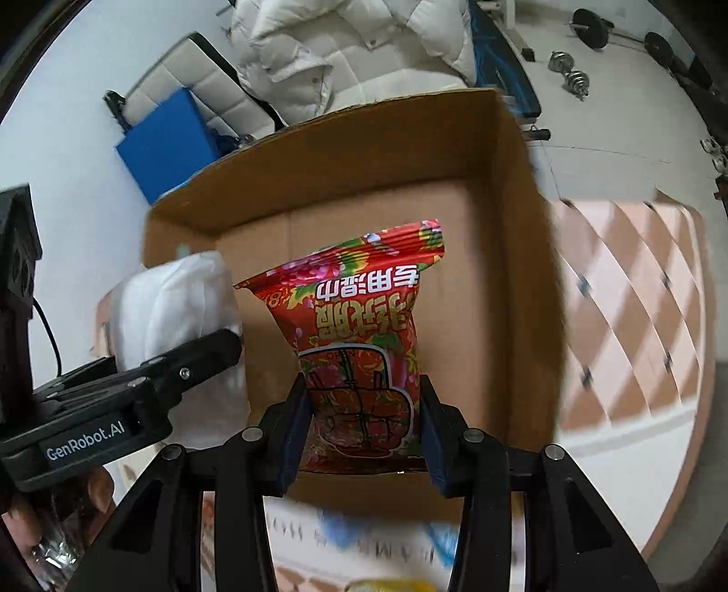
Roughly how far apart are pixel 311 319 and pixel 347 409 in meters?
0.03

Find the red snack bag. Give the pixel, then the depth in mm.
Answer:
[360, 337], 82 mm

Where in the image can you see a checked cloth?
(637, 319)

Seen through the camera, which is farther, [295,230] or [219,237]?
[219,237]

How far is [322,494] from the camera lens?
0.23 meters

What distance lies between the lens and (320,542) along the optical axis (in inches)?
9.11

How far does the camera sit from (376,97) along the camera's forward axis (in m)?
0.53

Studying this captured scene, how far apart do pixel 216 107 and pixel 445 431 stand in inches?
32.35

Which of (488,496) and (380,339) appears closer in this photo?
(488,496)

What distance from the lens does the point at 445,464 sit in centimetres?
6.5

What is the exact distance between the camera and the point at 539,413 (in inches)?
4.89

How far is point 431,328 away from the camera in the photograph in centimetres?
19.9

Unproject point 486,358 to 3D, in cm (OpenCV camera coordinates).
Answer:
(8.7, 3.7, 18.5)

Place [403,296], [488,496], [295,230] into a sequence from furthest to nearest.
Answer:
[295,230], [403,296], [488,496]

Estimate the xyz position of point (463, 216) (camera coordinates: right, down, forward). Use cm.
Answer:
(7.2, -6.7, 19.0)

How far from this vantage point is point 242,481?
5.1cm

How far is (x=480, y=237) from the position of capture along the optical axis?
7.31 inches

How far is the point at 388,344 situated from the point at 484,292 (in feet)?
0.43

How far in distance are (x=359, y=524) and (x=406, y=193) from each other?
30.8cm
